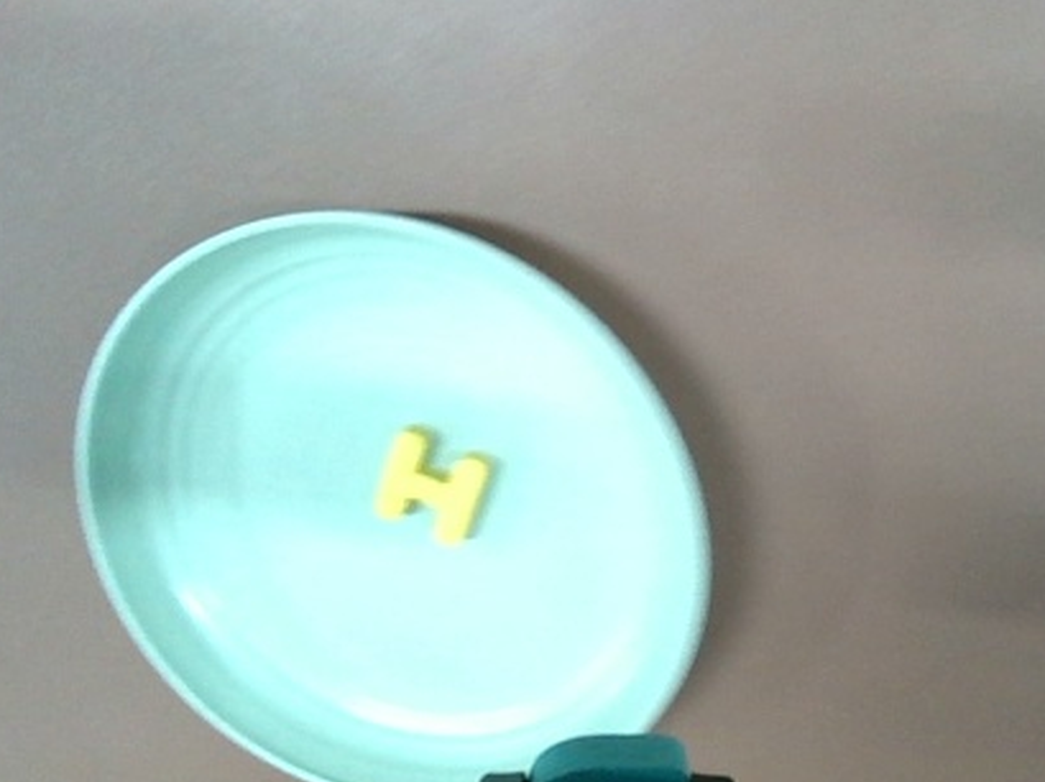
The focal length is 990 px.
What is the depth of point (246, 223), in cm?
29.6
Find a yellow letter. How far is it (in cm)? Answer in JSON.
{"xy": [450, 491], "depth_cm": 30.6}
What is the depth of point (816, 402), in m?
0.290
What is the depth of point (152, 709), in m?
0.375
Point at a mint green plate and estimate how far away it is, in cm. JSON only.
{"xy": [394, 509], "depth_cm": 31.1}
